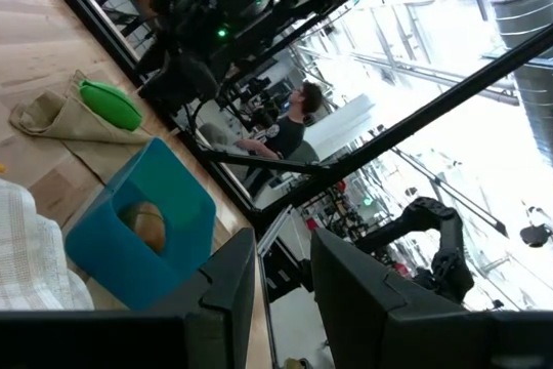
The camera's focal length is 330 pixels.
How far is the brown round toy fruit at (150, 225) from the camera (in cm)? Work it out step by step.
True span ≈ 5.1 cm
Opposite edges: (130, 205), (164, 239)
Span in the image = √((164 − 130)² + (239 − 205)²) = 48 px
Depth = focal length × true span / span in the image = 330 × 5.1 / 48 = 35.1 cm
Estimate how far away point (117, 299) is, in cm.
30.4
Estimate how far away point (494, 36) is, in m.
2.766
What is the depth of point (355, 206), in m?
4.513
